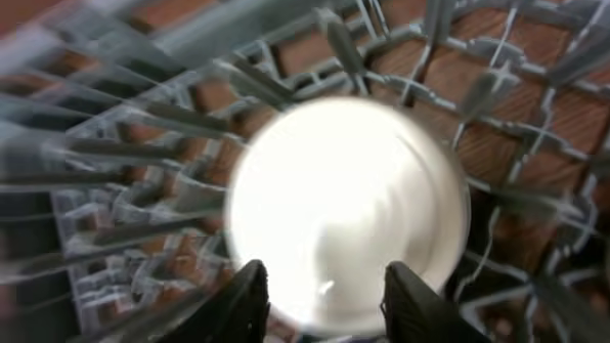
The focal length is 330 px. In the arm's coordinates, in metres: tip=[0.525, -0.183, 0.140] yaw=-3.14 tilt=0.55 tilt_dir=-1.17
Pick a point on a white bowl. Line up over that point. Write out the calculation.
White bowl: at (349, 199)
Where the gripper would land: (345, 254)
Gap right in the picture ≈ 0.002 m
Gap up in the picture ≈ 0.021 m
Picture right, in the arm's axes = (cos(yaw), sin(yaw)) = (cos(-3.14), sin(-3.14)) = (-1.000, -0.002)
Picture up, in the arm's axes = (-sin(yaw), cos(yaw)) = (0.002, -1.000)
Move = gap right × picture right + gap up × picture up = 0.002 × (-1.000, -0.002) + 0.021 × (0.002, -1.000) = (-0.002, -0.021) m
Goal = tip + move = (0.525, -0.183) + (-0.002, -0.021) = (0.523, -0.204) m
Distance to move = √((-0.002)² + (-0.021)²) = 0.021 m
Lined up already (within 0.02 m)? 0.021 ≥ 0.02, so no
